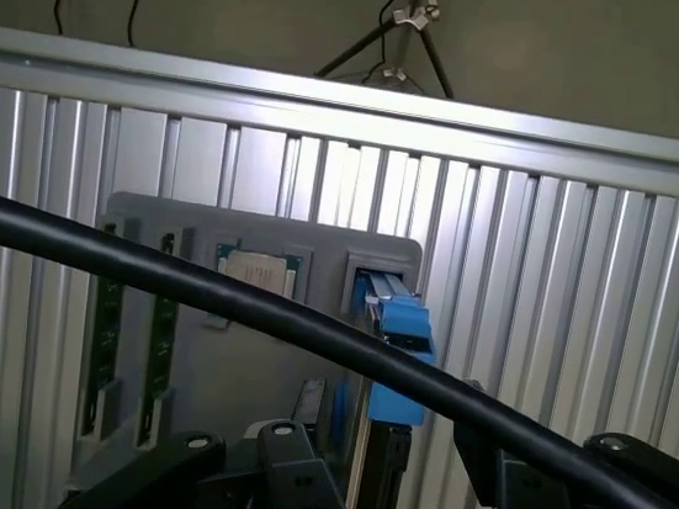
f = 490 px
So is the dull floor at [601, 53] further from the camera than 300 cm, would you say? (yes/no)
no
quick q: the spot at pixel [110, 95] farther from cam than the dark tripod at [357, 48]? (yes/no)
no
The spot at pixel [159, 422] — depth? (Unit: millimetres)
~308 mm
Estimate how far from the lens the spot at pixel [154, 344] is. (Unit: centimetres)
~30.0 cm
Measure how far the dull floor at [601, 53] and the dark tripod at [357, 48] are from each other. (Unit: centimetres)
~67.4 cm
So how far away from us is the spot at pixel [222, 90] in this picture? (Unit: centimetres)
~31.9 cm
